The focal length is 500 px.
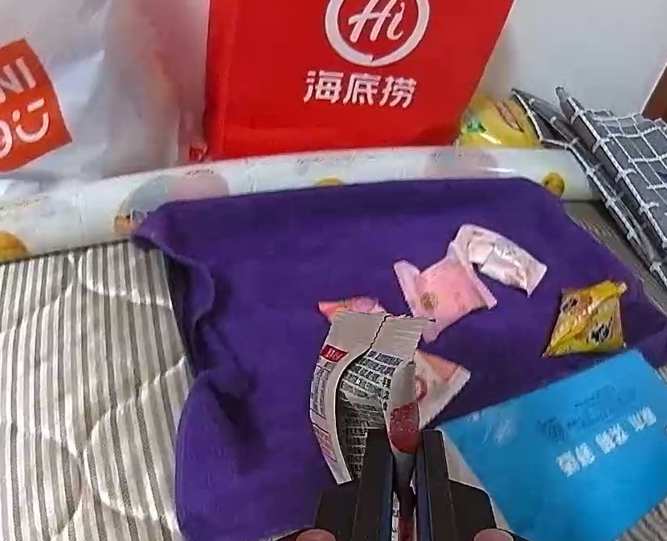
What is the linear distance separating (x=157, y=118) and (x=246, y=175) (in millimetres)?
87

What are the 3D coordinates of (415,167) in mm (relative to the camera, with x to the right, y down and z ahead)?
(67, -86, 400)

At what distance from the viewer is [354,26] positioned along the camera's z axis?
1.154 feet

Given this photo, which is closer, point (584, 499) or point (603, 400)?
point (584, 499)

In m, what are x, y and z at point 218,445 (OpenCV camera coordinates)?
(-0.051, 0.073, 0.198)

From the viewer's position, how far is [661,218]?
1.349 ft

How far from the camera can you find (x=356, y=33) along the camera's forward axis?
356 millimetres

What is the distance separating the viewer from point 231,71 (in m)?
0.350

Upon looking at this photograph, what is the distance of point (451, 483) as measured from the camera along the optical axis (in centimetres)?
9.1

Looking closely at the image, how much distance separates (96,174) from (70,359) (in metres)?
0.135

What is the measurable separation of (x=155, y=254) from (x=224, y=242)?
0.052 m

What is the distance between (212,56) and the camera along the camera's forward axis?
388 millimetres

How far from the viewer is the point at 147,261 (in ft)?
1.086

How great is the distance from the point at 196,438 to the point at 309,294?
5.70 inches

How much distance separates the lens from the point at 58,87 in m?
0.267

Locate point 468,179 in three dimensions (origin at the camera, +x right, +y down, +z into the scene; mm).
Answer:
(116, -82, 418)

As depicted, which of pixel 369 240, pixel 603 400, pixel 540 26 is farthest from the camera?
pixel 540 26

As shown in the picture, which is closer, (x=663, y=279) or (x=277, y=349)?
(x=277, y=349)

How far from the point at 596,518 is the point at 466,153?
1.101ft

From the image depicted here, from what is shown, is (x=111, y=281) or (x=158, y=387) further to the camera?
(x=111, y=281)

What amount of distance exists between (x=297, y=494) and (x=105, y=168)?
0.259 metres

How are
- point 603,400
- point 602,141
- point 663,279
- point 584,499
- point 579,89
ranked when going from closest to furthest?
point 584,499
point 603,400
point 663,279
point 602,141
point 579,89

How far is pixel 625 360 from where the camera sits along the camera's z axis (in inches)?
9.73
